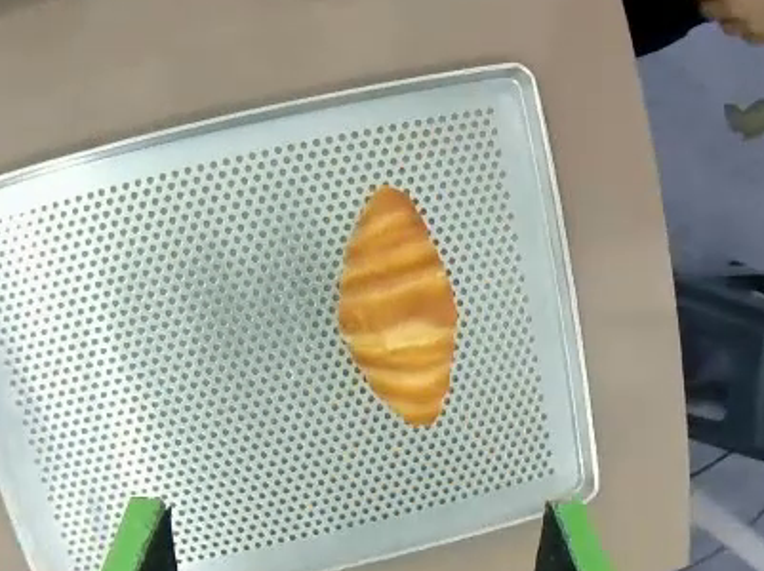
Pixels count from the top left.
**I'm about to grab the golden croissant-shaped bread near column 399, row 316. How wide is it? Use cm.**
Just about 6.7 centimetres.

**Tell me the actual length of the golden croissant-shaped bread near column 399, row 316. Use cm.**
Roughly 13.4 centimetres.

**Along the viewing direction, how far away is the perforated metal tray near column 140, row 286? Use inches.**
Depth: 16.6 inches.

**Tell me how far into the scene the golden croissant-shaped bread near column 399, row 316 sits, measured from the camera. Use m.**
It's roughly 0.391 metres from the lens.

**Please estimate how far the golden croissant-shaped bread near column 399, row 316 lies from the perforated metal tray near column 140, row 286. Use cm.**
My estimate is 16.5 centimetres.

